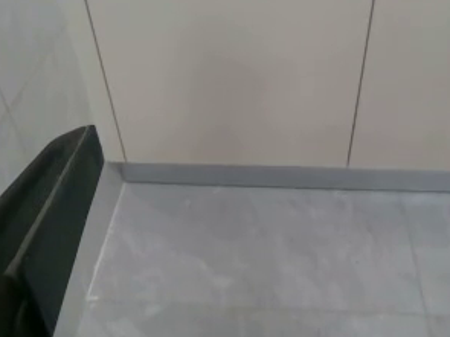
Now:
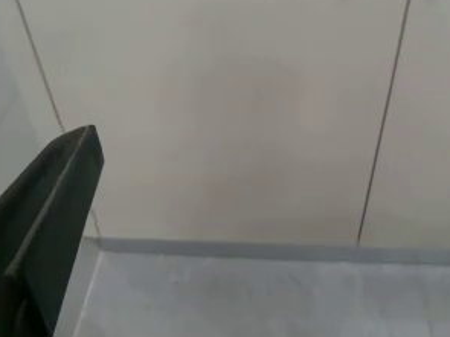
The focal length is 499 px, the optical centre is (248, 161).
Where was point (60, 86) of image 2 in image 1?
[101, 17]
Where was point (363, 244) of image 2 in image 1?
[352, 166]
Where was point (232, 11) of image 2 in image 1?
out of view
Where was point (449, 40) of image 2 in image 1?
out of view
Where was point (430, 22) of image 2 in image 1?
out of view
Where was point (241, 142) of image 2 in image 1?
[249, 67]
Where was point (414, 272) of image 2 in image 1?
[397, 199]
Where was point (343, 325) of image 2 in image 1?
[336, 239]
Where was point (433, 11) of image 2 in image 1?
out of view
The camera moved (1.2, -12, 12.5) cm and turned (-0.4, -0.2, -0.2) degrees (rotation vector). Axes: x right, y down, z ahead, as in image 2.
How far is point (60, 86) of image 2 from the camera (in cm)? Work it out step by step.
Same point in image 1: (101, 17)
Lens distortion: small
With the camera's turn undone = (101, 17) rotated by (0.4, 0.2, 0.2) degrees = (103, 13)
Parallax in y = 13 - 86 = -73 px
Pixels from centre = 13 - 161 = -148 px
Depth = (focal length * move down - pixels from centre * move ahead) / parallax = (499 * (-12) - (-148) * 12.5) / (-73) = (-5988 - (-1850)) / (-73) = -4138 / (-73) = 56.7 cm
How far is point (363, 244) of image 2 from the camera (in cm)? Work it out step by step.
Same point in image 1: (352, 166)
Lens distortion: small
With the camera's turn undone = (352, 166) rotated by (0.4, 0.2, 0.2) degrees = (354, 163)
Parallax in y = 163 - 244 = -81 px
Pixels from centre = 163 - 161 = 2 px
Depth = (focal length * move down - pixels from centre * move ahead) / parallax = (499 * (-12) - 2 * 12.5) / (-81) = (-5988 - 25) / (-81) = -6013 / (-81) = 74.2 cm
